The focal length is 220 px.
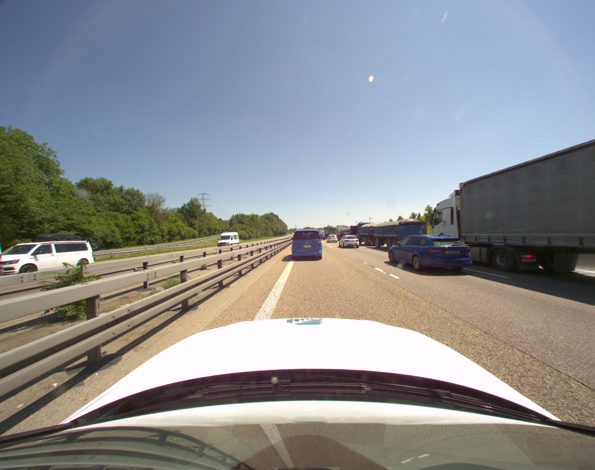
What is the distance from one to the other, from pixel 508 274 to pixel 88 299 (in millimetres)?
11237

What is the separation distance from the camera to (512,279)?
7.09m

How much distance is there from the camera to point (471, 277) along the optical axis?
7.46 m

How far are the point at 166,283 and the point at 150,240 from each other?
60771 mm

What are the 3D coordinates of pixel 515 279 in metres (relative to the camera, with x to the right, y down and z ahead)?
(6.73, 1.44, 7.01)

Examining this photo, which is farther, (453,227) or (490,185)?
(453,227)

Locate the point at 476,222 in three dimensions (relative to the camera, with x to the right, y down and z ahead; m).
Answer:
(7.87, -0.51, 10.04)

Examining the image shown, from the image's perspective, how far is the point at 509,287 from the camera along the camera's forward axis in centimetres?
605

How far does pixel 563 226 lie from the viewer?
6.65 meters

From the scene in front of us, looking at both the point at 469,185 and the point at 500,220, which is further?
the point at 469,185

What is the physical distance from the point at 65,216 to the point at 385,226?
46581 millimetres

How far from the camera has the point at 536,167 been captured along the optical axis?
7387 millimetres

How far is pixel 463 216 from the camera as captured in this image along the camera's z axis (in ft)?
35.5

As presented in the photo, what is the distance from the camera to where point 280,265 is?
37.1ft

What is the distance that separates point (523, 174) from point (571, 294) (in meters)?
4.48

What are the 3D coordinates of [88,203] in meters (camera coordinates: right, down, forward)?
(-39.34, -5.54, 41.07)

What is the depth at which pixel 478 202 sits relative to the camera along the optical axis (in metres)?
9.91

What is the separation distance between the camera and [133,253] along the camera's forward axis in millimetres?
32483

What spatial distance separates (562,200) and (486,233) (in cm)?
299

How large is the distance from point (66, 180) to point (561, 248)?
60.8m

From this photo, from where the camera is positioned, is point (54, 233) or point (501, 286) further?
point (54, 233)

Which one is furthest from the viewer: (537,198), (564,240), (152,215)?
(152,215)

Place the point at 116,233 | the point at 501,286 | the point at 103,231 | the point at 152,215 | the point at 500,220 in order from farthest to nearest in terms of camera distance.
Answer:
the point at 152,215, the point at 116,233, the point at 103,231, the point at 500,220, the point at 501,286
